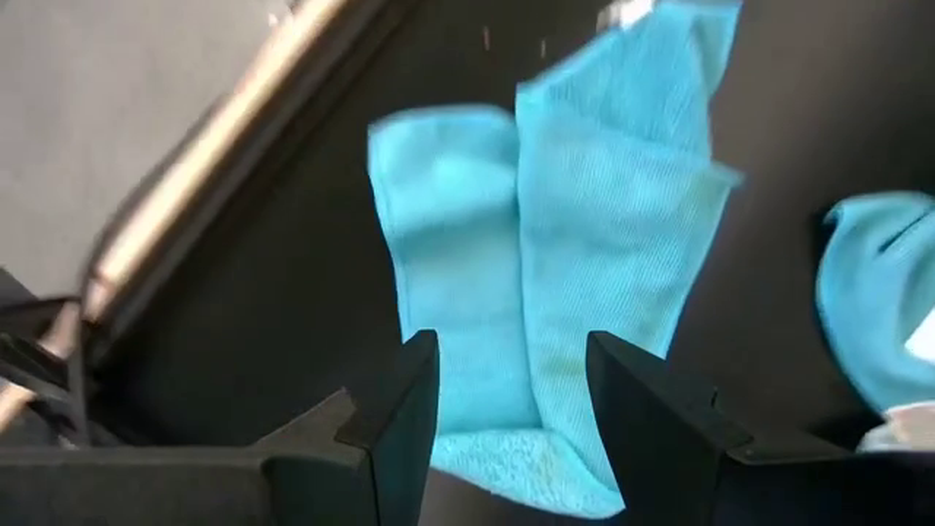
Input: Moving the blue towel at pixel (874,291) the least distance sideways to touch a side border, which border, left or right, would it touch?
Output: right
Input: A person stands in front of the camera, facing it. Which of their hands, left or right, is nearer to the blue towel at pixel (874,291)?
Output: left
